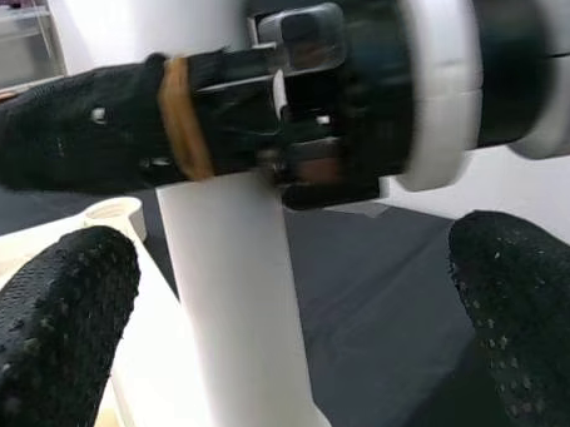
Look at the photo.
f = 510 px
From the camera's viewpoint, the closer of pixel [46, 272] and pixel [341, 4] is pixel [46, 272].
